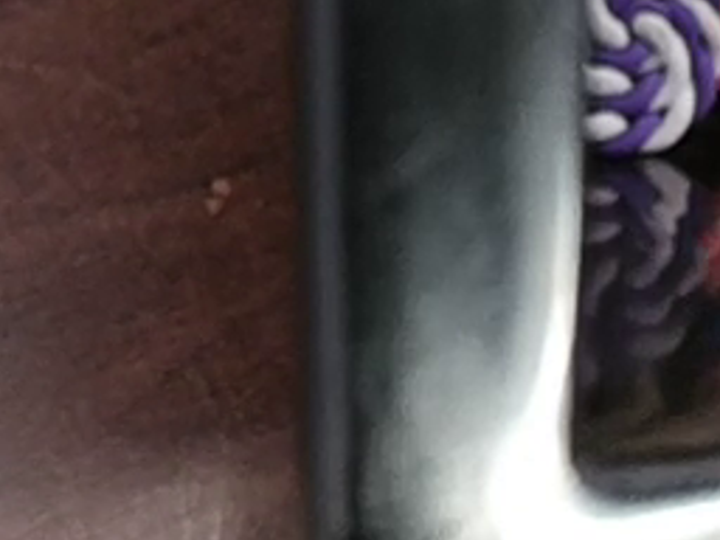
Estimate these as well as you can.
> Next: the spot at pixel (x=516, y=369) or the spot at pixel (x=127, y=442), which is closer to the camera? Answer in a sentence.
The spot at pixel (x=516, y=369) is nearer.
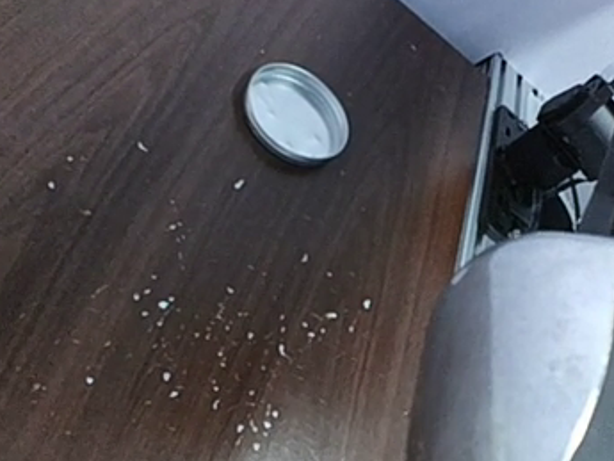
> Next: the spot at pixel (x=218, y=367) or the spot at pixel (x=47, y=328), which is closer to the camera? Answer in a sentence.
The spot at pixel (x=47, y=328) is nearer.
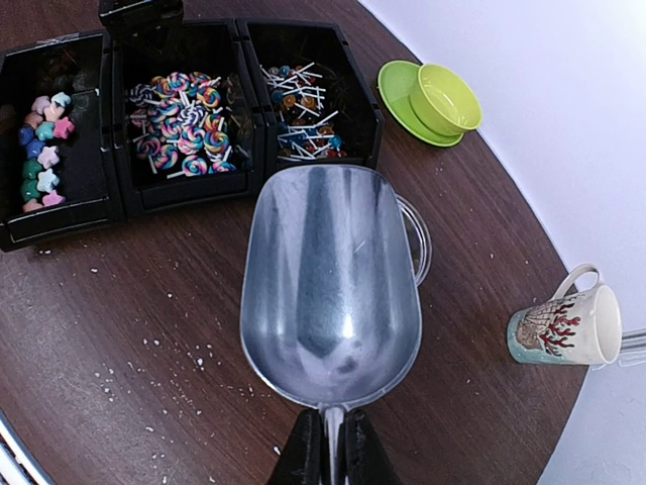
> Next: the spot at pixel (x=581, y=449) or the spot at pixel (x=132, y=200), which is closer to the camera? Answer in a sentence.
The spot at pixel (x=132, y=200) is nearer.
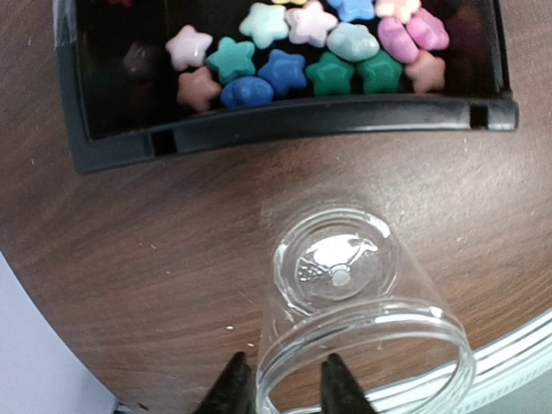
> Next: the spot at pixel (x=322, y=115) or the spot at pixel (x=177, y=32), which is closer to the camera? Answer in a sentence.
The spot at pixel (x=322, y=115) is nearer.
